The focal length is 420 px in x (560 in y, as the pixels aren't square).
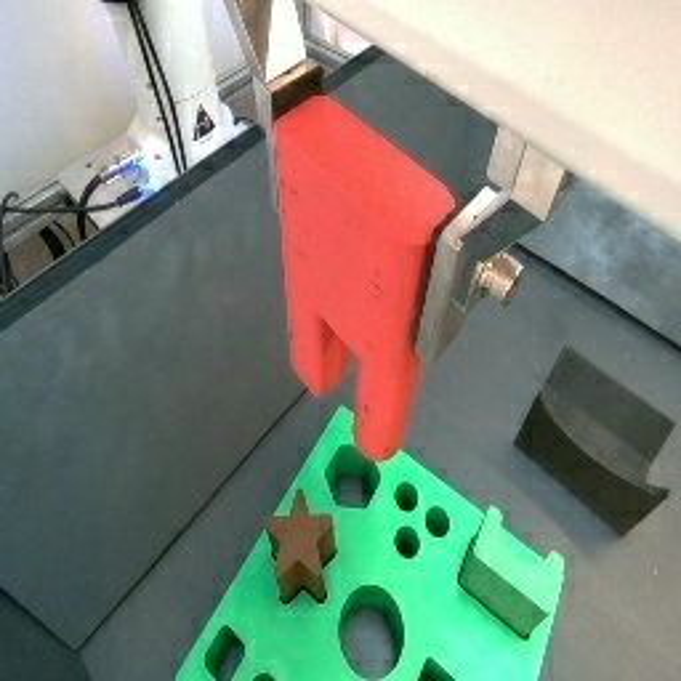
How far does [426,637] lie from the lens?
0.329m

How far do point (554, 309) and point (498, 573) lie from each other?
1.141 ft

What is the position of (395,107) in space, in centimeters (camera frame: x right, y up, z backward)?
(8.6, 24.3, -57.0)

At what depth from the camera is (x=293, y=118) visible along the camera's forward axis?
13.9 centimetres

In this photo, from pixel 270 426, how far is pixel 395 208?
1.244ft

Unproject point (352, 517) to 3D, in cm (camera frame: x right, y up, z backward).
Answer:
(1.8, -11.8, -37.7)

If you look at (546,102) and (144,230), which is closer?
(546,102)

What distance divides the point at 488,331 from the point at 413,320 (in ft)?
1.463

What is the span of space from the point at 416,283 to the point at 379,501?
29.1 cm

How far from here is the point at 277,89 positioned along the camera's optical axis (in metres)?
0.137

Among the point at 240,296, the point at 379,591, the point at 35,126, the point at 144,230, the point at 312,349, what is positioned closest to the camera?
the point at 312,349

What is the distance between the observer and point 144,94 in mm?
535

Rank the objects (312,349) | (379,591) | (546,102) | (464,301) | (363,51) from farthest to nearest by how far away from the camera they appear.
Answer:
(363,51) → (379,591) → (312,349) → (464,301) → (546,102)

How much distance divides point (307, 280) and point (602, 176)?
0.357 feet

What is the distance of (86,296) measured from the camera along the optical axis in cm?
37.3

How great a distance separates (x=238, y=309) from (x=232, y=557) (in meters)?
0.191

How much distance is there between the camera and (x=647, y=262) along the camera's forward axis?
528mm

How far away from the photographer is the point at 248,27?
5.00 inches

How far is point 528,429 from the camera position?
43.7 cm

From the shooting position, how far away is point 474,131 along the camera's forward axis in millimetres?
613

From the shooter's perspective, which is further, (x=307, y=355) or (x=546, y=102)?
(x=307, y=355)

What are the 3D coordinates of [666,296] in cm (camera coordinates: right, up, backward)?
(42.0, 4.4, -51.8)

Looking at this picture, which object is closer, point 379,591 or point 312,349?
point 312,349
